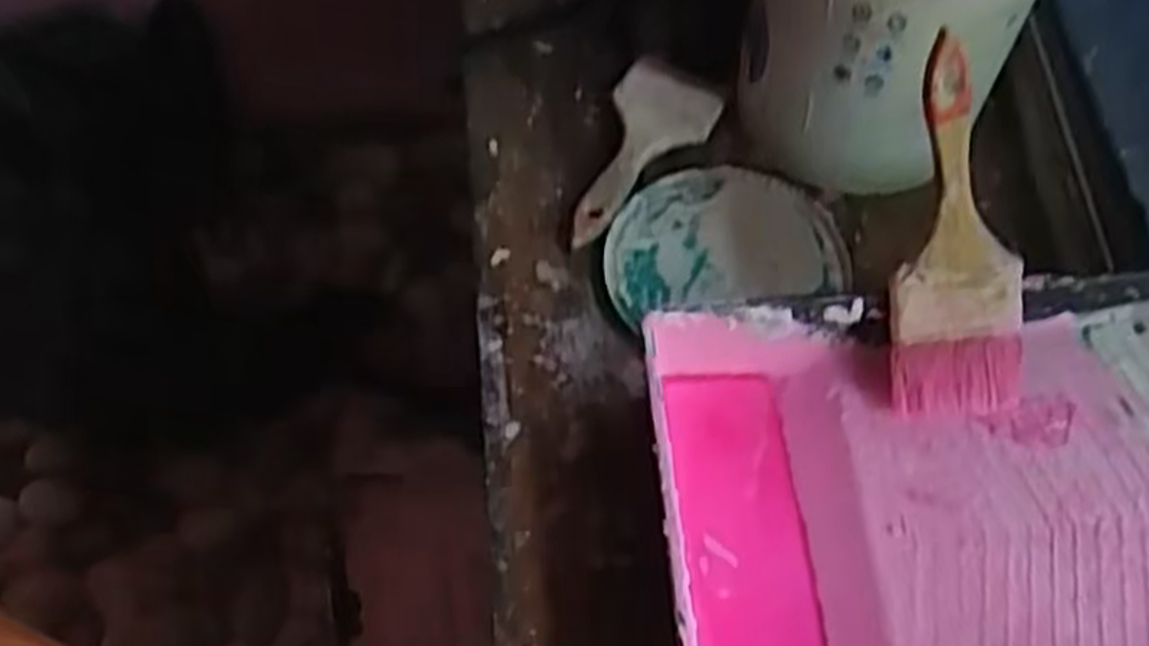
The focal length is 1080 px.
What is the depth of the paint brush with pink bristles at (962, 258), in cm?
61.0
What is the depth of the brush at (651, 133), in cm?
75.8
